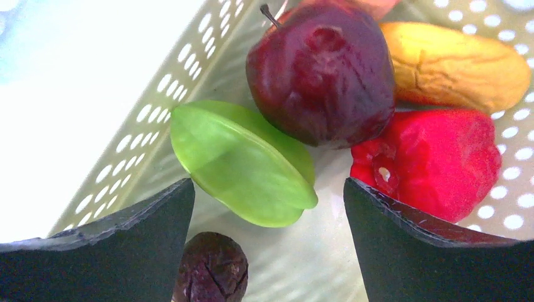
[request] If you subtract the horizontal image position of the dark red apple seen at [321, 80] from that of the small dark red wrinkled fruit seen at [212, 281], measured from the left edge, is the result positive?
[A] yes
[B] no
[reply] [B]
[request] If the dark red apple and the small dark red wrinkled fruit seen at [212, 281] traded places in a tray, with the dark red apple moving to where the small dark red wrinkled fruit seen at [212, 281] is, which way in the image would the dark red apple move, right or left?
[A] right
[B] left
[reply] [B]
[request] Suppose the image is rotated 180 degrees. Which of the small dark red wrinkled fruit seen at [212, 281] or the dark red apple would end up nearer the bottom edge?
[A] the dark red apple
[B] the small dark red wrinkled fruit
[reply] [A]
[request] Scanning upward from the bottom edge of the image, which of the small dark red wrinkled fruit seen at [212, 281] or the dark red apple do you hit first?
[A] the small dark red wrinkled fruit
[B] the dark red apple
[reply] [A]
